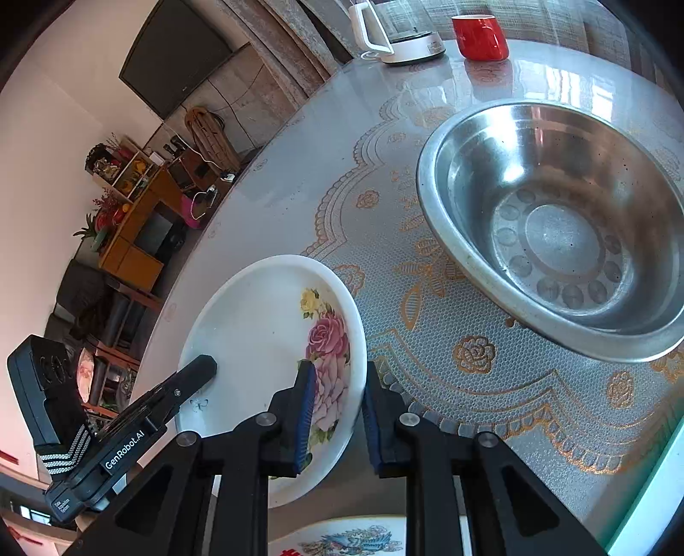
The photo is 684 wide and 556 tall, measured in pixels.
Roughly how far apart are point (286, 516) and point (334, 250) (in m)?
0.196

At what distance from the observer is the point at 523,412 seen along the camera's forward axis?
97 mm

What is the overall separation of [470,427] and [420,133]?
0.852 feet

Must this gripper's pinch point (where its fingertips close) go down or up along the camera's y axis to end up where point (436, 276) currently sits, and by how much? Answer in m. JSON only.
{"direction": "up", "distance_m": 0.050}

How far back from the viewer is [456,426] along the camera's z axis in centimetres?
11.2

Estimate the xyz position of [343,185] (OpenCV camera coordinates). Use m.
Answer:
(0.007, -0.107, 0.233)

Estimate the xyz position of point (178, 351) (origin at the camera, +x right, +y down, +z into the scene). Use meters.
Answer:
(-0.175, 0.059, 0.251)

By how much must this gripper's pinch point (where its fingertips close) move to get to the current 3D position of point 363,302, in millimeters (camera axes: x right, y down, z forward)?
(16, -34, 40)

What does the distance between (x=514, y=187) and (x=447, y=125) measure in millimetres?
71

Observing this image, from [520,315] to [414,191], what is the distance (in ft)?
0.485

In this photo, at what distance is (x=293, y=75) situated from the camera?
0.793 m

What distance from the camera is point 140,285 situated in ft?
6.400

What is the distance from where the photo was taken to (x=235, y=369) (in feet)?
0.579

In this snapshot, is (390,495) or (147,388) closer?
(390,495)

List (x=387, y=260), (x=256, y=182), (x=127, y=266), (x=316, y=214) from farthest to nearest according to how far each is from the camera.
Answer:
(x=127, y=266) → (x=256, y=182) → (x=316, y=214) → (x=387, y=260)

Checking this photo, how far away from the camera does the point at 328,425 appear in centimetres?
11.6

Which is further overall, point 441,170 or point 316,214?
point 316,214

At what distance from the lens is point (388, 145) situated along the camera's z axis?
0.233 meters

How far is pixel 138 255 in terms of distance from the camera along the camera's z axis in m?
1.896

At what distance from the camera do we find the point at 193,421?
0.510ft

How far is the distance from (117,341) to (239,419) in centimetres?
272.5

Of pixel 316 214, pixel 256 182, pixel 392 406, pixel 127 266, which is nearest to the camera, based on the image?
pixel 392 406

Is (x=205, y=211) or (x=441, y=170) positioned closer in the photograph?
(x=441, y=170)

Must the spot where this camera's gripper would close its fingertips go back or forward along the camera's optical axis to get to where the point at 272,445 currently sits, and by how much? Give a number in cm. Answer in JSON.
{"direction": "back", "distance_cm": 6.1}

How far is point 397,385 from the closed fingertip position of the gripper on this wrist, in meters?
0.035

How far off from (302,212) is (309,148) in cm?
13.0

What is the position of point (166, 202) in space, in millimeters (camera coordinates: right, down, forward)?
(-1610, -907, 1992)
